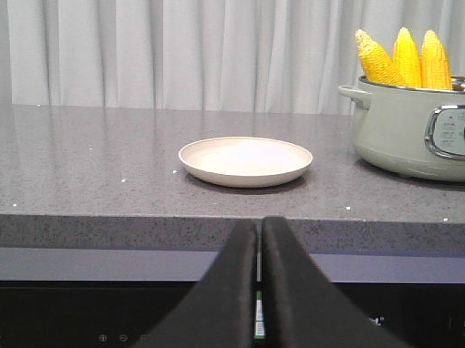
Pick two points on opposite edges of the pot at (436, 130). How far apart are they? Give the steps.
Actual size ≈ 12.3 cm
Edge pixels: (436, 90), (436, 179)
Size in pixels = 179 - 90 = 89 px
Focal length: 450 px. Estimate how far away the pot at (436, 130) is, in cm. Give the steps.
Depth = focal length * actual size / size in pixels = 450 * 12.3 / 89 = 62.2 cm
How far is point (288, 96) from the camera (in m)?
1.122
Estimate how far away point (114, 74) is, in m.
1.115
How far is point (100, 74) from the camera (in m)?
1.108
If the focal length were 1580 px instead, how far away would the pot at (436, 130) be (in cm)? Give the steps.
Depth = focal length * actual size / size in pixels = 1580 * 12.3 / 89 = 218.4 cm
